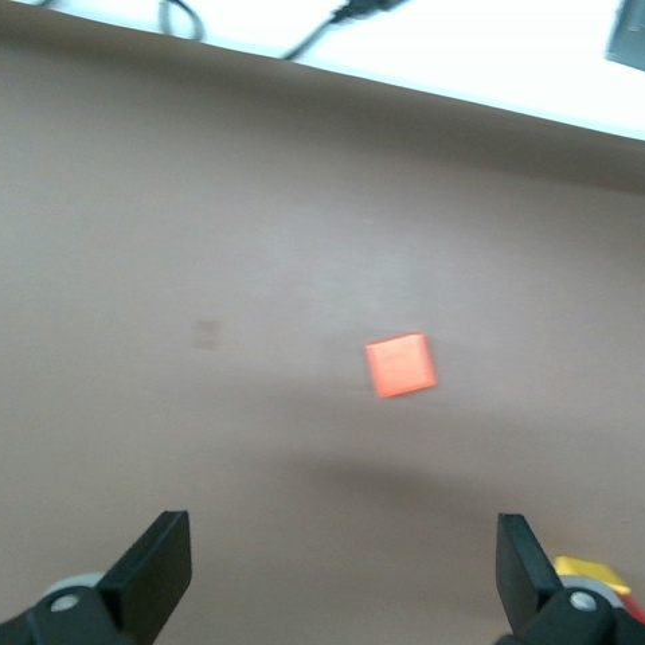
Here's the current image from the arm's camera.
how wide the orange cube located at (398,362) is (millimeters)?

About 53 mm

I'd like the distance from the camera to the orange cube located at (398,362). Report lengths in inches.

About 18.3 in

